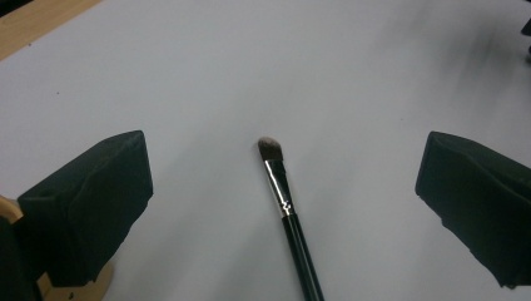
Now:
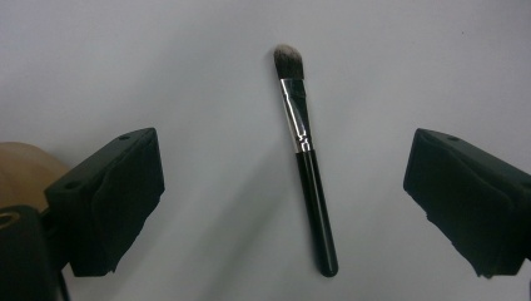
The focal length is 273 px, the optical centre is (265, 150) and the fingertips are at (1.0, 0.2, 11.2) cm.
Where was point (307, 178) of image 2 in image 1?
[293, 238]
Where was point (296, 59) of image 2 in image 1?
[275, 146]
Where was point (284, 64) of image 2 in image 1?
[266, 150]
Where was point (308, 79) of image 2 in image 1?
[287, 161]
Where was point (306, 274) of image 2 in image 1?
out of view
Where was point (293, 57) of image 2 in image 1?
[273, 144]
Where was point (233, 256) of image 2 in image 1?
out of view
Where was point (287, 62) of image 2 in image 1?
[268, 148]
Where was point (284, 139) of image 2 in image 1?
[271, 209]
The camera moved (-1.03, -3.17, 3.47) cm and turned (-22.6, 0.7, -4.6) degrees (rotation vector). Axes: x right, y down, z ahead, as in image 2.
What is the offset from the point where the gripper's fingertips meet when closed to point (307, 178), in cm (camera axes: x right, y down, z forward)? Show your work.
Match in image 1: (293, 238)
Lens distortion: small
With the camera's turn undone = (293, 238) rotated by (22.6, -0.7, 4.6) degrees = (286, 129)
Shift in y = 129 − 178 = -49 px
Pixels from centre = 129 − 150 = -21 px
Depth = (focal length × move down − pixels from centre × move ahead) ÷ shift = (273 × (-3.17) − (-21) × 3.47) ÷ (-49) = (-865.41 − (-72.87)) ÷ (-49) = -792.54 ÷ (-49) = 16.2 cm
Right of the camera = (x − centre x) × depth ÷ focal length = (307 − 265) × 16.2 ÷ 273 = 2.5 cm
Down from the camera = (y − centre y) × depth ÷ focal length = (178 − 150) × 16.2 ÷ 273 = 1.7 cm
Offset = (right, down, depth) − fingertips = (2.5, 1.7, 16.2) − (1.0, 0.2, 11.2) = (1.5, 1.5, 5.0) cm
Between the fingers? no
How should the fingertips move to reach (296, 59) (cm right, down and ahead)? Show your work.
Match in image 1: (275, 146)
Lens distortion: small
With the camera's turn undone = (275, 146) rotated by (22.6, -0.7, 4.6) degrees = (277, 33)
Shift in y = 33 − 59 = -26 px
Pixels from centre = 33 − 150 = -117 px
Depth = (focal length × move down − pixels from centre × move ahead) ÷ shift = (273 × (-3.17) − (-117) × 3.47) ÷ (-26) = (-865.41 − (-405.99)) ÷ (-26) = -459.42 ÷ (-26) = 17.7 cm
Right of the camera = (x − centre x) × depth ÷ focal length = (296 − 265) × 17.7 ÷ 273 = 2.0 cm
Down from the camera = (y − centre y) × depth ÷ focal length = (59 − 150) × 17.7 ÷ 273 = -5.9 cm
Offset = (right, down, depth) − fingertips = (2.0, -5.9, 17.7) − (1.0, 0.2, 11.2) = (1.0, -6.1, 6.5) cm
Between the fingers? no
